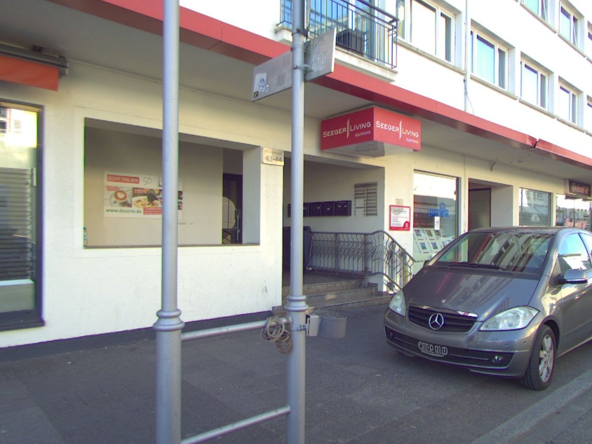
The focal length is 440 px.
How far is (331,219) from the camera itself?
10.2 meters

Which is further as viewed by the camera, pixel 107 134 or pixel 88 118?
pixel 107 134

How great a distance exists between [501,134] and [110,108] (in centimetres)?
726

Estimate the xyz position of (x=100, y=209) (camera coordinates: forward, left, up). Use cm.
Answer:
(746, 319, 20)

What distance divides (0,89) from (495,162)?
11.1 metres

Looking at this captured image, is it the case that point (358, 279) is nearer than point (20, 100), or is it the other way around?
point (20, 100)

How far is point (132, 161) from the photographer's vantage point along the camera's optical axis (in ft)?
25.7

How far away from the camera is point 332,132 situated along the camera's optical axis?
7.47m

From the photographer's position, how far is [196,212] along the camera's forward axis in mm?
8508

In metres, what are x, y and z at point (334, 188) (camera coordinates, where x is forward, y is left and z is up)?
(10.14, -0.89, 0.72)

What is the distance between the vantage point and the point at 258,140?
699 cm

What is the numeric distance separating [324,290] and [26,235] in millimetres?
4974

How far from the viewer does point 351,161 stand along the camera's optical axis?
8707 mm

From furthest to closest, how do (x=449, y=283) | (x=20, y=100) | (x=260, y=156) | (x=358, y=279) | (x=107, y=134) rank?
(x=358, y=279)
(x=107, y=134)
(x=260, y=156)
(x=20, y=100)
(x=449, y=283)

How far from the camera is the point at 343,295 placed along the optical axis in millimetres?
8438

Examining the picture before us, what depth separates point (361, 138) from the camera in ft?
22.7

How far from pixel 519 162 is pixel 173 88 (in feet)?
41.1

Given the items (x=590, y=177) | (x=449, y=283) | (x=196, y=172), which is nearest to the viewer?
(x=449, y=283)

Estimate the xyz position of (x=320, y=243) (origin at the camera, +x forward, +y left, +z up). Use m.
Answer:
(10.43, -0.58, -0.48)

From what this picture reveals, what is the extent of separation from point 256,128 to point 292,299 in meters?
2.82

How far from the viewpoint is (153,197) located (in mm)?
7994

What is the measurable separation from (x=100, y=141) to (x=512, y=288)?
6.52m

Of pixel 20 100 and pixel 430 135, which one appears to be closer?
pixel 20 100
